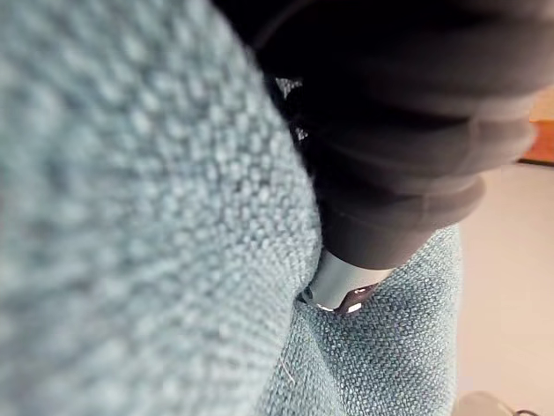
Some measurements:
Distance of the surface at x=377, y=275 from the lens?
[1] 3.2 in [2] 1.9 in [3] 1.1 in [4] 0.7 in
1

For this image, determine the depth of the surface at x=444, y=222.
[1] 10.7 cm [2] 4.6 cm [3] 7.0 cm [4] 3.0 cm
3

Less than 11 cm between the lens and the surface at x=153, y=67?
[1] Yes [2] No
1

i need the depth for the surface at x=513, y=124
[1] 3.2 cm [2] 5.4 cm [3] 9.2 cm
2

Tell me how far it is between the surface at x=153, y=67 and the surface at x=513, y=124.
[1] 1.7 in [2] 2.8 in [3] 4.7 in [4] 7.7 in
2

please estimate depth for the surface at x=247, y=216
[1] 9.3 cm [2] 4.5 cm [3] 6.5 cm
3

